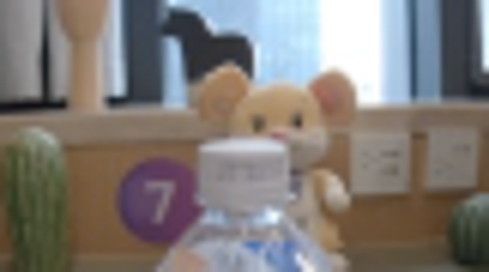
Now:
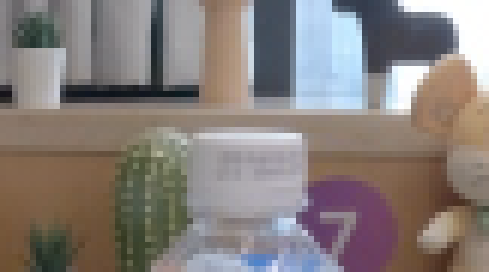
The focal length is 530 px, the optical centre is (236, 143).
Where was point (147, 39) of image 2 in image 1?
[38, 62]
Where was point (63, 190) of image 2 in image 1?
out of view
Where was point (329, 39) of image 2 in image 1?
hidden
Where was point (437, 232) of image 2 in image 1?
hidden
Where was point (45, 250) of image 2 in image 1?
out of view
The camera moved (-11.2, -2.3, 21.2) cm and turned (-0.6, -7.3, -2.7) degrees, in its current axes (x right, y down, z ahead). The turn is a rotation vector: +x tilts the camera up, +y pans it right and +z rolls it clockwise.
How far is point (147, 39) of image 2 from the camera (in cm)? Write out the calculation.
In image 1: (38, 62)
Lens distortion: too large to triangulate
Estimated depth ≈ 76.9 cm
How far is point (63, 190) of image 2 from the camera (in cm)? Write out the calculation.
In image 1: out of view, so can't triangulate
Estimated depth ≈ 50.9 cm
